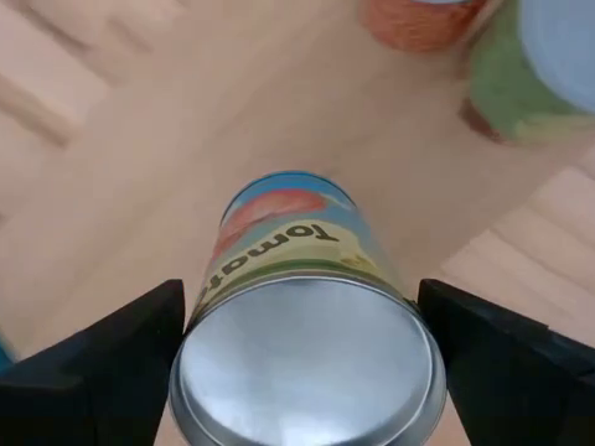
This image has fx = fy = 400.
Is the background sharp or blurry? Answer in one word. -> Blurry
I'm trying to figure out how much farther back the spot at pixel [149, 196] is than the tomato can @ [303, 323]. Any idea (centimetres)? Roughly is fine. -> 15 centimeters.
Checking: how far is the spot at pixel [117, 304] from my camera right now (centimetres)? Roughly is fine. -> 25 centimeters.
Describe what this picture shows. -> A black gripper holds a can with a tomato label and a shiny metal end above a light wooden surface, with other containers out of focus at the top right.
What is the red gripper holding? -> The gripper is black; it's holding a can.
